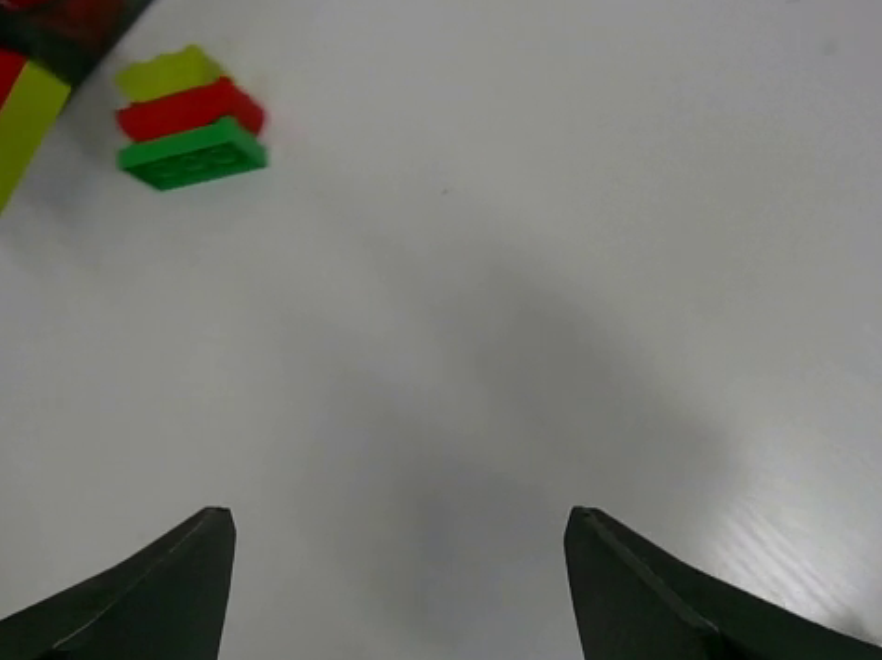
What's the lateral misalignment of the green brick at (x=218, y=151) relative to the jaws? 8.4 cm left, more or less.
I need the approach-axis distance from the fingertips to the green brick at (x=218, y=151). About 23.3 cm, forward only.
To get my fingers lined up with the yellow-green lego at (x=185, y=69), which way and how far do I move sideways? That's 9.8 cm left.
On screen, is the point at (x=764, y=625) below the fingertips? Yes.
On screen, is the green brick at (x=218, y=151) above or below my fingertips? The green brick at (x=218, y=151) appears above the fingertips in the image.
